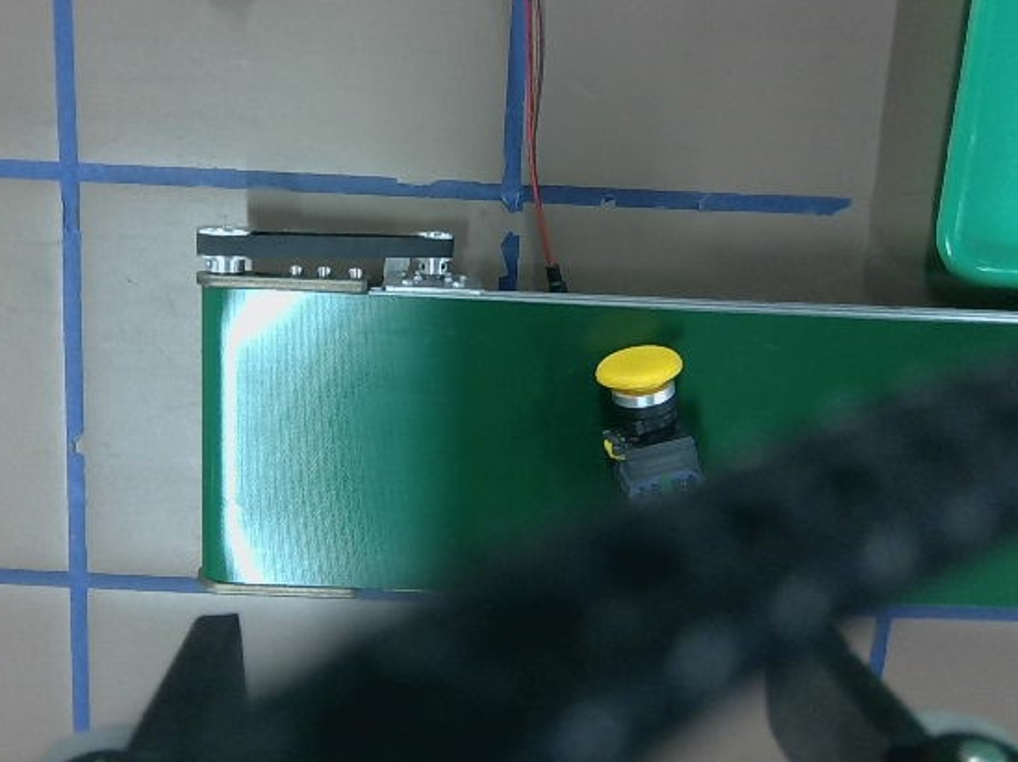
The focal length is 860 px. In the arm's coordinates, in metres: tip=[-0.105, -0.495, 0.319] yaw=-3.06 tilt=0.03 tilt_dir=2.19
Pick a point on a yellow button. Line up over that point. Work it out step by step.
Yellow button: at (636, 371)
Where the gripper would land: (451, 367)
Error right in the image: about 0.087 m
Error up in the image: about -0.002 m
Image right, in the arm's axes = (cos(yaw), sin(yaw)) = (cos(-3.06), sin(-3.06)) = (-0.997, -0.082)
Image up, in the arm's axes = (-sin(yaw), cos(yaw)) = (0.082, -0.997)
Move = error right * image right + error up * image up = 0.087 * (-0.997, -0.082) + (-0.002) * (0.082, -0.997) = (-0.087, -0.005) m
Goal = tip + move = (-0.105, -0.495) + (-0.087, -0.005) = (-0.192, -0.500) m
Distance to move = sqrt((-0.087)^2 + (-0.005)^2) = 0.087 m
Lined up before moving (within 0.02 m)? 0.087 >= 0.02, so no
